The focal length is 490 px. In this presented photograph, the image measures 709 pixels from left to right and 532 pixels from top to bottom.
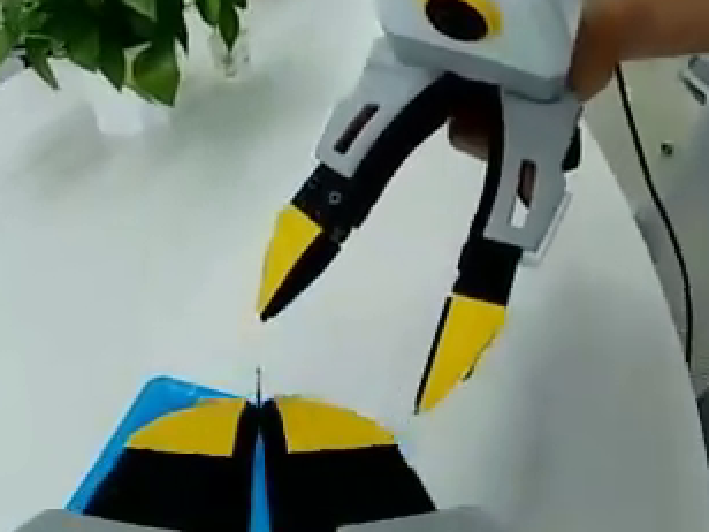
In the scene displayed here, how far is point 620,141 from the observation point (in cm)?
216.7

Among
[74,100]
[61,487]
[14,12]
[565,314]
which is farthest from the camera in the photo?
[74,100]

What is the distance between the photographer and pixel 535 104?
17.5 cm

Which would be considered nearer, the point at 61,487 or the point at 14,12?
the point at 61,487

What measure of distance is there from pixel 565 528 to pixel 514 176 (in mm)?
200

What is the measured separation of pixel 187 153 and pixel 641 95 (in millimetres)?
3125

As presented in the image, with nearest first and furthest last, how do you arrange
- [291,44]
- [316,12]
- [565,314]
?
[565,314] → [291,44] → [316,12]

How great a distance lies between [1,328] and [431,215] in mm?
394

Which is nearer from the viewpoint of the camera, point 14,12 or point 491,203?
point 491,203

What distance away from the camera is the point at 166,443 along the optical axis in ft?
0.282

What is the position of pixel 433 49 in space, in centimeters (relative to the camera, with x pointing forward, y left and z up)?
(17.2, -3.3, 8.1)

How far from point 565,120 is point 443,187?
1.026ft

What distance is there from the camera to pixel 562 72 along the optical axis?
15.3 cm

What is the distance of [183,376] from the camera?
311 mm

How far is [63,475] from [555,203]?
30.0cm

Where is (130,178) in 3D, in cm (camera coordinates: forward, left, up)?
(50.7, 25.5, 9.6)

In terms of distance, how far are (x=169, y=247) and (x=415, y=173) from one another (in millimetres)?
261

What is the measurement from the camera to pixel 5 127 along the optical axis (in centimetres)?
64.4

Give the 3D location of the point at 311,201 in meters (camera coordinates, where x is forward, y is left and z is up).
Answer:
(0.203, 0.018, 0.027)

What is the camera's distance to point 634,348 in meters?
0.320

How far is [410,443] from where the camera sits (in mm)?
279

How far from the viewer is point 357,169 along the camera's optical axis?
19.9cm

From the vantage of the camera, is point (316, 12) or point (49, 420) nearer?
point (49, 420)
